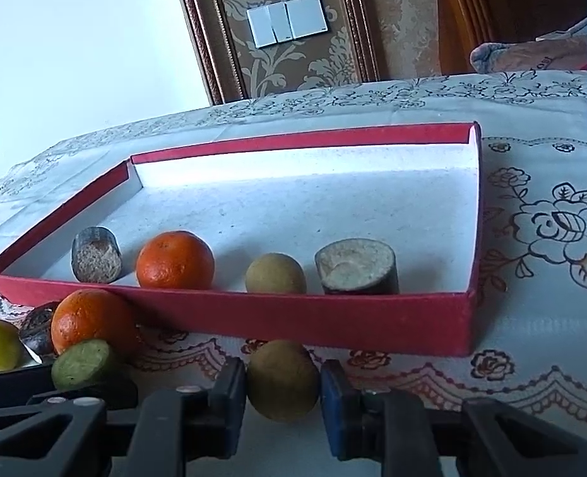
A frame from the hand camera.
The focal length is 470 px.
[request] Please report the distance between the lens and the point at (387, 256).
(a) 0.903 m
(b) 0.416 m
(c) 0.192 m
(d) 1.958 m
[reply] (c) 0.192 m
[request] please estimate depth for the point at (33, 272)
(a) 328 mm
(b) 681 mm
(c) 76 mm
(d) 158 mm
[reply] (a) 328 mm
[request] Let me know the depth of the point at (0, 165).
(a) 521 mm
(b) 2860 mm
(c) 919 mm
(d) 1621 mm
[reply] (c) 919 mm
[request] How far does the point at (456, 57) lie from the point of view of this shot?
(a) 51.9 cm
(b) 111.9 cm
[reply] (b) 111.9 cm
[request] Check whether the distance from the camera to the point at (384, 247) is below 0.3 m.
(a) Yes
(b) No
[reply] (a) Yes
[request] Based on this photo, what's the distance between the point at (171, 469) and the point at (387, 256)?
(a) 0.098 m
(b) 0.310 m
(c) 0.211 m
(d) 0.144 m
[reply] (d) 0.144 m
